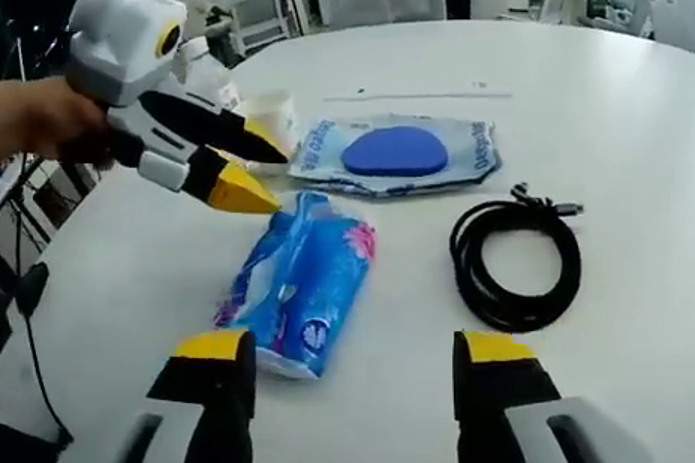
Question: Does `assert z(the small blue packet near (295, 288)) <= z(the blue lid)` pass, with z the distance along the camera's optical axis?
Answer: yes

Question: If x-coordinates increased from the right edge toward the left edge, would the plastic bottle near (208, 81) have a lower x-coordinate than the blue lid?
Answer: no

Question: Looking from the camera, on which side of the plastic bottle near (208, 81) would you fail to find the blue lid, right or left?
Answer: left

